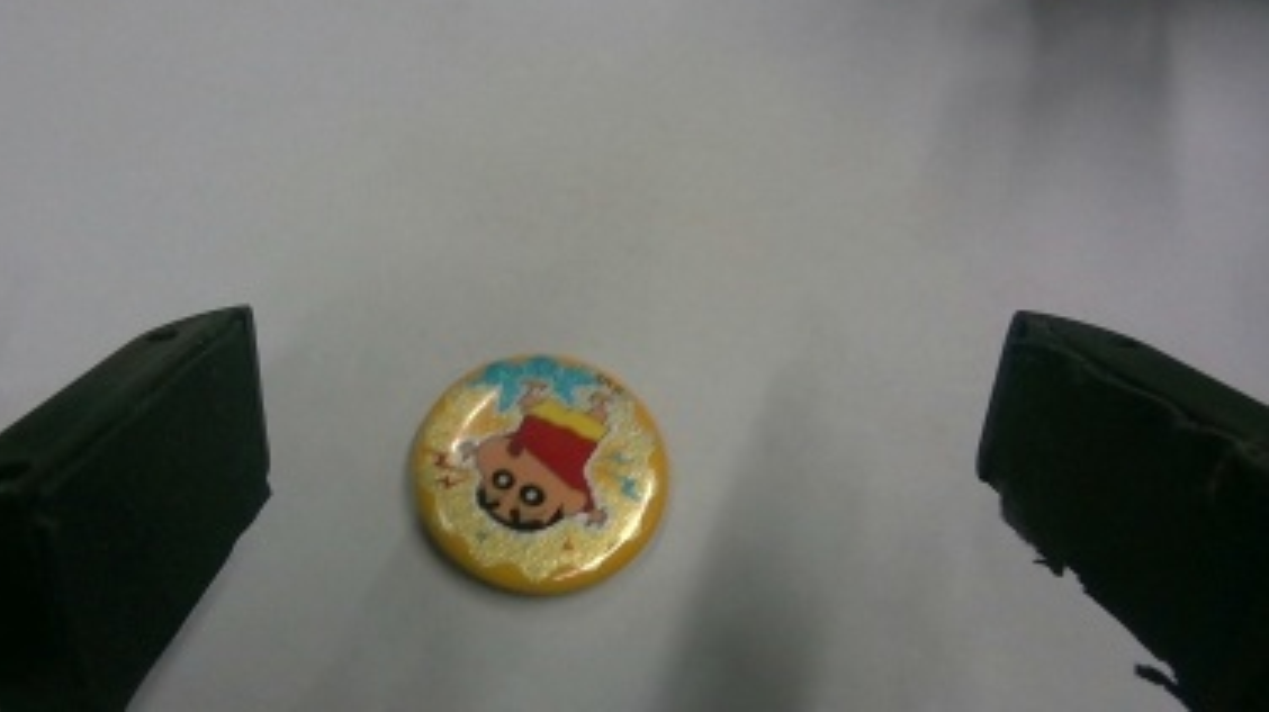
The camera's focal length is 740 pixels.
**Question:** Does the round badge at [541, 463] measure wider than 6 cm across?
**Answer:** nope

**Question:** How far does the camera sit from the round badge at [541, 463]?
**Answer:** 12.8 cm

